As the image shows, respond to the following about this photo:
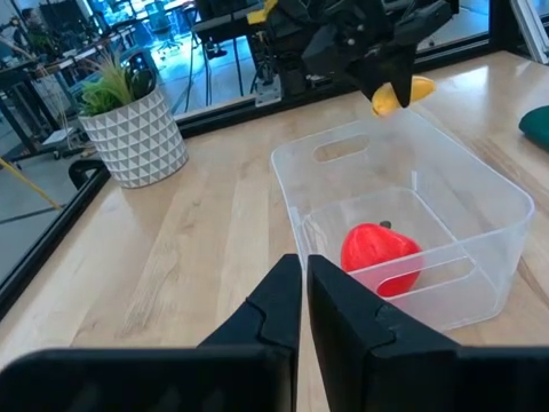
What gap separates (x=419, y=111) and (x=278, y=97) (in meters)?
0.261

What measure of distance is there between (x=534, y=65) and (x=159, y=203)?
0.570 m

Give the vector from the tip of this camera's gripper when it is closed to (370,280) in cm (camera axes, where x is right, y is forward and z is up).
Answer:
(4.1, 8.7, -2.0)

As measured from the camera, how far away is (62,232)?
0.506 meters

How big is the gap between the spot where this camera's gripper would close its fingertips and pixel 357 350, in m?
0.046

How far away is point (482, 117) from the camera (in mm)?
452

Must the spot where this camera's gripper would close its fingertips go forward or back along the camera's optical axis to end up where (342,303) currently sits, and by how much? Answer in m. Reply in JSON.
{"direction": "back", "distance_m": 0.035}

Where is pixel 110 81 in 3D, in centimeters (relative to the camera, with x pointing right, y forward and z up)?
(-23.5, 52.6, 17.7)

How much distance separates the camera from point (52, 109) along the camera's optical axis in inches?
139.44

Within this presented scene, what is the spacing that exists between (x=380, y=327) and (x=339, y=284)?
0.067 ft

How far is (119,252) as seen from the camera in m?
0.432

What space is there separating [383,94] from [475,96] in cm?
15.0

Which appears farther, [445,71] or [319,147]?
[445,71]

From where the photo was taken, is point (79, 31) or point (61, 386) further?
point (79, 31)

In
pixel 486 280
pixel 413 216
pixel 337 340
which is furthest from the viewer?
pixel 413 216

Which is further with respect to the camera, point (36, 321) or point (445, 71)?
point (445, 71)

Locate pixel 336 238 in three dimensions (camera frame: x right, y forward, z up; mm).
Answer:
(58, 345, -30)

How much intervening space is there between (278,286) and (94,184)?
59.8 cm

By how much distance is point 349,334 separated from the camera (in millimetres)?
67

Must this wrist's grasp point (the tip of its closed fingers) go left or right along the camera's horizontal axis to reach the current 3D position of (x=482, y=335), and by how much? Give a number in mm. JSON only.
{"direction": "right", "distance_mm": 120}

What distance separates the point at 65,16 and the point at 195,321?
4.265 meters

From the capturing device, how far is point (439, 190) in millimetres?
317

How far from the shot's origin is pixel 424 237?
314 millimetres

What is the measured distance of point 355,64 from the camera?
0.420 metres

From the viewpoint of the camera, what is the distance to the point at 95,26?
12.638 feet

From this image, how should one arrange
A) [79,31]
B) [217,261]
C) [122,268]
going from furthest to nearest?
[79,31] → [122,268] → [217,261]

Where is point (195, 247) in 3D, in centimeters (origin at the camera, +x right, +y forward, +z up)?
(-8.6, 39.8, -4.5)
